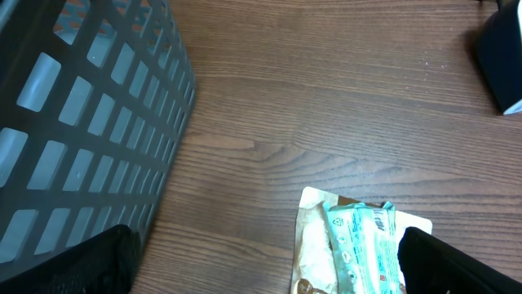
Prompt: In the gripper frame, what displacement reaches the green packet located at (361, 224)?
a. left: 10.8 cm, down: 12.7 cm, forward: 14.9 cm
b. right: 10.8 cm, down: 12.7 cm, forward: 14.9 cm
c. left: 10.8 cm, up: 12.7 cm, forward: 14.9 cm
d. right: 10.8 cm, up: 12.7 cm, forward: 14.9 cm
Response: b.

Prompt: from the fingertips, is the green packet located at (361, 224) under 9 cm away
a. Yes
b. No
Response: b.

